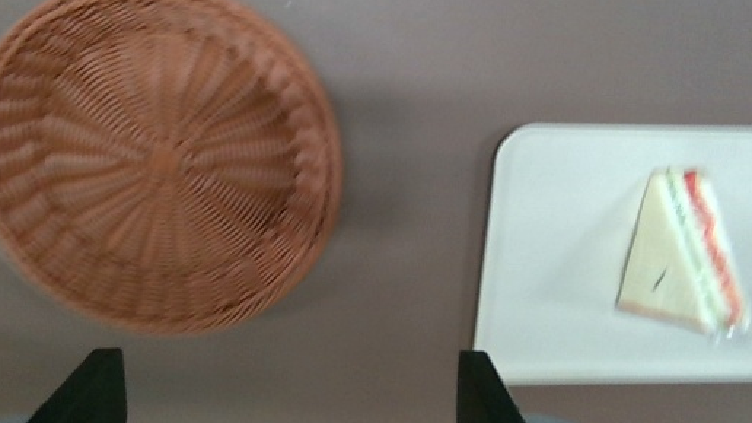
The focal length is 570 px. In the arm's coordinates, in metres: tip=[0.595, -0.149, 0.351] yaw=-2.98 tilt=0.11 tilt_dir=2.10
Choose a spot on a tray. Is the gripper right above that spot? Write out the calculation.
Tray: pixel (553, 257)
Where the gripper would land: (305, 139)
Error right in the image: about 0.236 m
Error up in the image: about -0.127 m
Image right, in the arm's axes = (cos(yaw), sin(yaw)) = (cos(-2.98), sin(-2.98)) = (-0.987, -0.161)
Image up, in the arm's axes = (-sin(yaw), cos(yaw)) = (0.161, -0.987)
Move = error right * image right + error up * image up = 0.236 * (-0.987, -0.161) + (-0.127) * (0.161, -0.987) = (-0.253, 0.087) m
Goal = tip + move = (0.595, -0.149) + (-0.253, 0.087) = (0.342, -0.062) m
Distance to move = sqrt((-0.253)^2 + 0.087^2) = 0.268 m
Lined up (within 0.02 m)? 0.268 >= 0.02, so no
